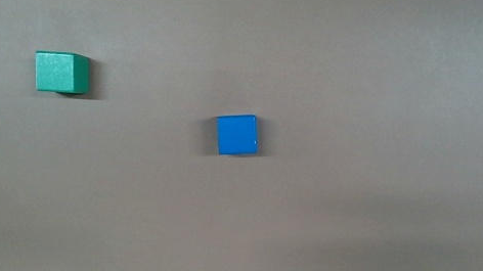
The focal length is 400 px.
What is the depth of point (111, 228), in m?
0.59
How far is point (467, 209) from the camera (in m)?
0.58
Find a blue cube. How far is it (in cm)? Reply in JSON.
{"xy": [238, 136], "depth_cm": 51.3}
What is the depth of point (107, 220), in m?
0.58
